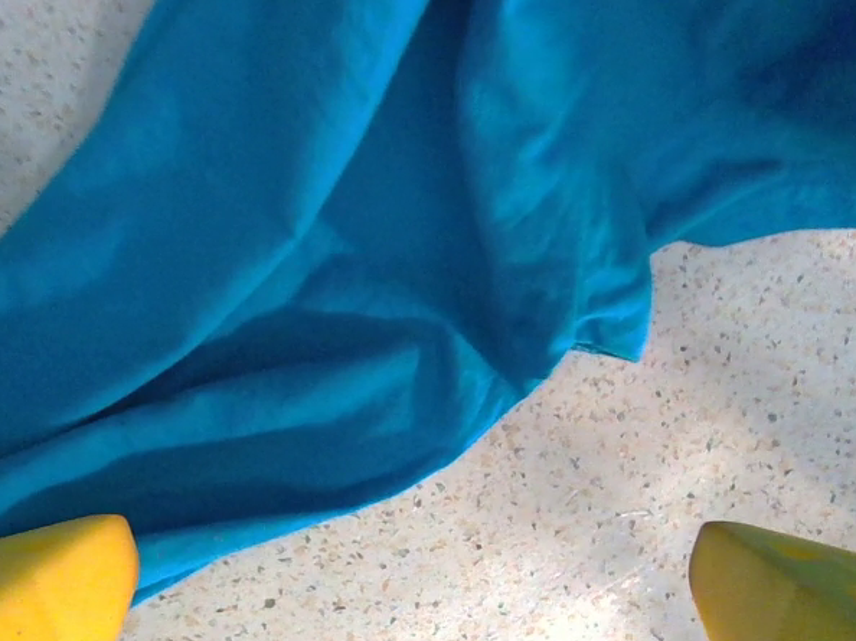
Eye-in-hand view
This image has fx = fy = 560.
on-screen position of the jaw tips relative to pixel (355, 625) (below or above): above
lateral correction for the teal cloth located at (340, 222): left
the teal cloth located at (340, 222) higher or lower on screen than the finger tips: higher
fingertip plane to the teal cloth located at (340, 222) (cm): 14
